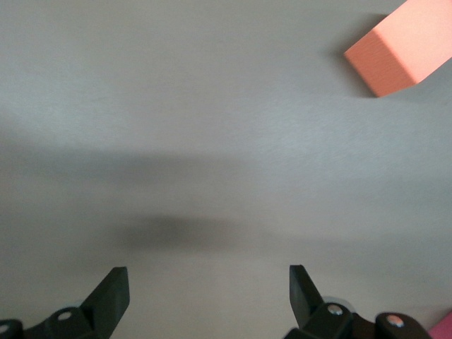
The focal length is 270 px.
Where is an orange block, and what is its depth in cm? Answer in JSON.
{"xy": [402, 49], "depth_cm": 22.3}
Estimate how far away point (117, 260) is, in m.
0.30
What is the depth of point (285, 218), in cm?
29.4
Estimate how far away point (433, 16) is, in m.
0.22
